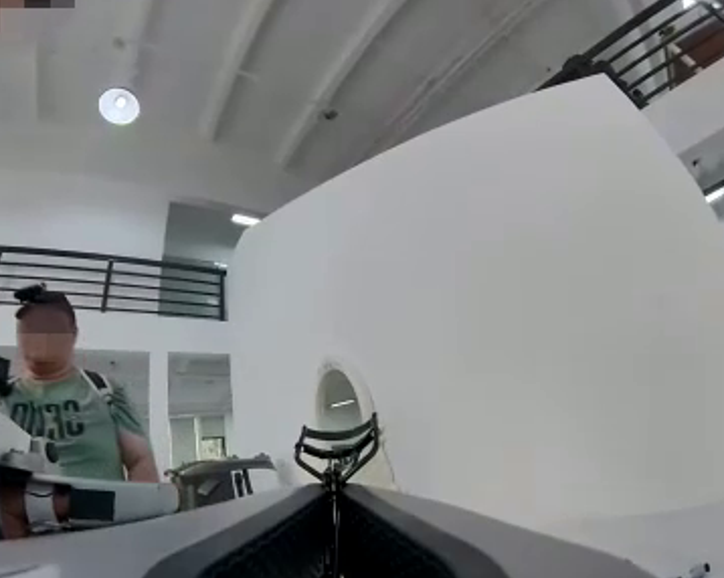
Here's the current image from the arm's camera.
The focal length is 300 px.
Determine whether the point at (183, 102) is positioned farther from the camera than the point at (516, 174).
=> Yes
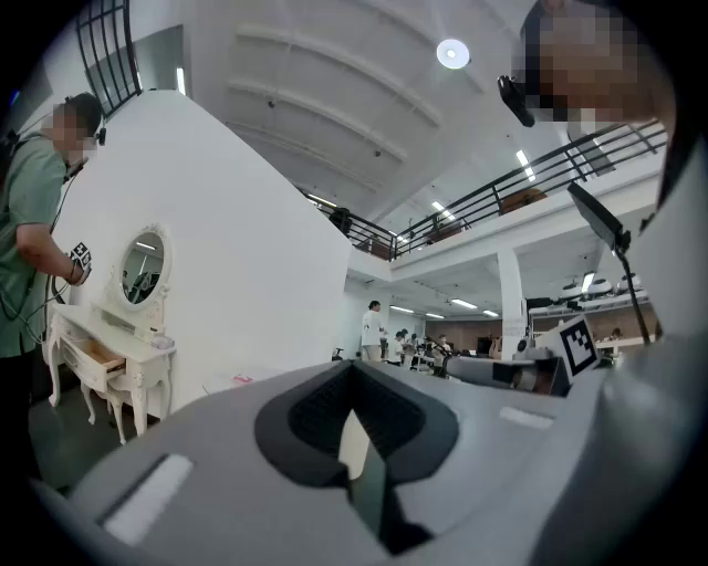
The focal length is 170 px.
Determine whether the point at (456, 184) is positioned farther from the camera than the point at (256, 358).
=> Yes
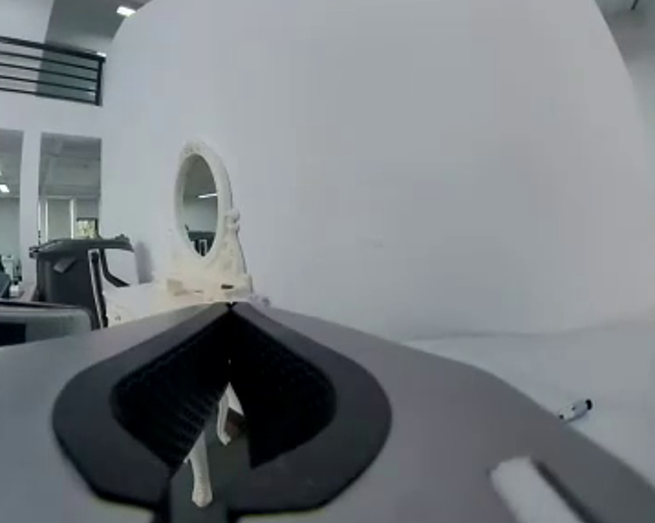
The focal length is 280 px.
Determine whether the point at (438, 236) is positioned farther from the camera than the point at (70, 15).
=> No
